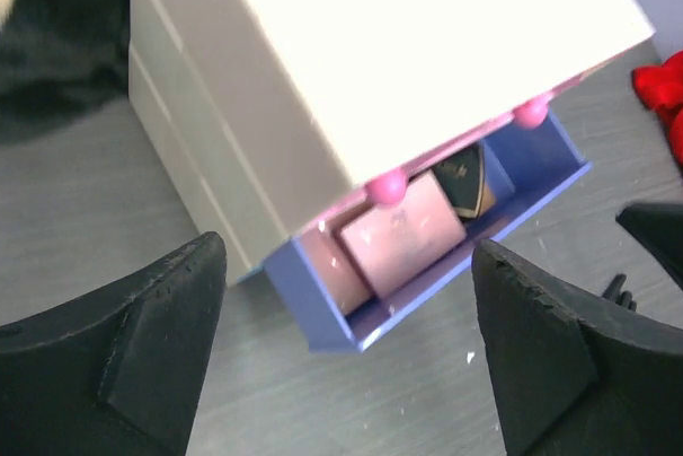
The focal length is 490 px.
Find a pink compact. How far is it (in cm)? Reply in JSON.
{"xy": [401, 235], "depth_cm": 30.3}
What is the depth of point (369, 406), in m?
0.385
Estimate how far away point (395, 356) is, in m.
0.408
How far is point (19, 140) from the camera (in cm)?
34.1
